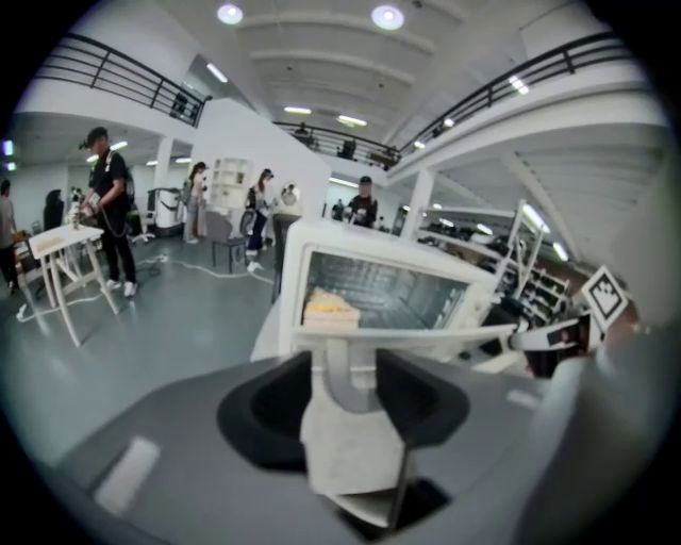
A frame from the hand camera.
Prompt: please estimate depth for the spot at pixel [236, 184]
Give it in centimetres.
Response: 288.5 cm.

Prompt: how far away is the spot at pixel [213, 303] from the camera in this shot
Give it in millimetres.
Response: 1336 mm.

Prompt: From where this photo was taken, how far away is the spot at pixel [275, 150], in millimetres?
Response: 2798 mm.

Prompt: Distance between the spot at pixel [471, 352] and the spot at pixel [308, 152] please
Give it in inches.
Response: 160.6 in.

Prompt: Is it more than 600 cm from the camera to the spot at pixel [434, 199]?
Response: No.

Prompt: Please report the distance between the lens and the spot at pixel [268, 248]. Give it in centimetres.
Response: 305.7 cm.

